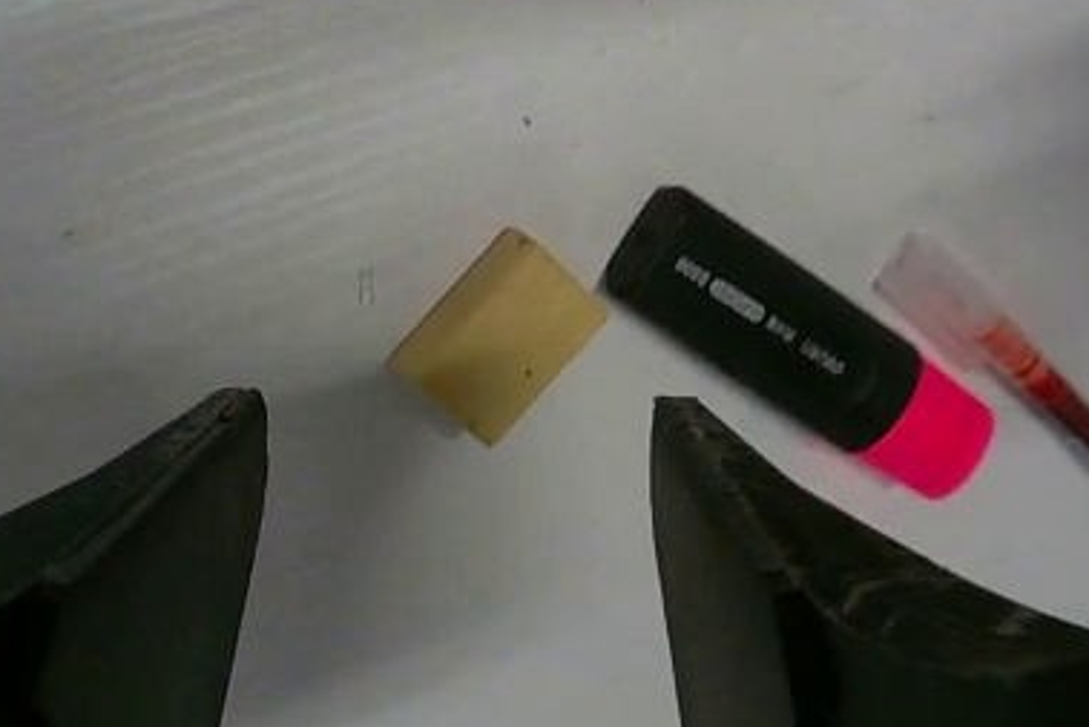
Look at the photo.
From the camera, how far is the pink highlighter?
1) 10 cm
2) 21 cm
3) 3 cm
4) 5 cm
Answer:
2
